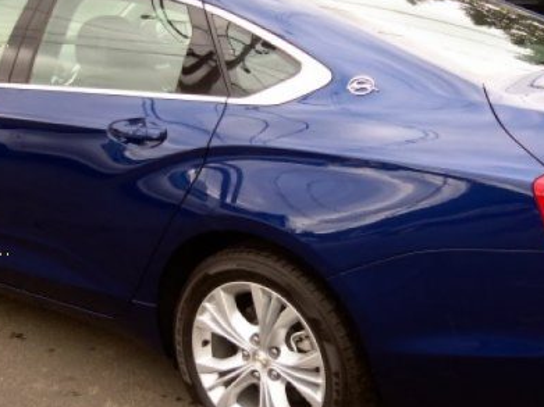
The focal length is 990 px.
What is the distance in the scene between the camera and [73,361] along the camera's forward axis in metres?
4.11

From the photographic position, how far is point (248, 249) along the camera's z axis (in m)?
3.21

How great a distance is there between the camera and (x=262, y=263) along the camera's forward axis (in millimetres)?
3141

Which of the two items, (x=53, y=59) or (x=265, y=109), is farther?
(x=53, y=59)

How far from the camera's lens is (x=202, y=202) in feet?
10.6

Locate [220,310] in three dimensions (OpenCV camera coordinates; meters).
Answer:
(-0.17, 0.36, 3.34)

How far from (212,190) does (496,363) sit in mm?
1045

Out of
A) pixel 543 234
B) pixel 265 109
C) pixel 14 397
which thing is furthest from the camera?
pixel 14 397

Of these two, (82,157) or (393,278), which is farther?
(82,157)

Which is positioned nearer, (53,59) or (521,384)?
(521,384)

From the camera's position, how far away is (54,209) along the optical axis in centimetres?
370

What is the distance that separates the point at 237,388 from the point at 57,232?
3.03ft

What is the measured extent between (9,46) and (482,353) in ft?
7.64

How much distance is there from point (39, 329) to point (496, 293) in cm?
237

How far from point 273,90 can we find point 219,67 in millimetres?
258

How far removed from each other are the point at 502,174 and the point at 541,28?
148 cm

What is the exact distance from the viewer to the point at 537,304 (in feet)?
8.85

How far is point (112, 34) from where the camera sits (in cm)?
375

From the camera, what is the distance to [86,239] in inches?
143

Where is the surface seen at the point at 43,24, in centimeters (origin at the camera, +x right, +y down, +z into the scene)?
(-92, -72, 395)

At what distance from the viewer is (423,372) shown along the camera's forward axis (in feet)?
9.60

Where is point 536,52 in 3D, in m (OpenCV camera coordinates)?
(0.96, -0.55, 3.59)

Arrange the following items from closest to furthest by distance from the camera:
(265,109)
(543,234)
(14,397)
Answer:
(543,234) → (265,109) → (14,397)
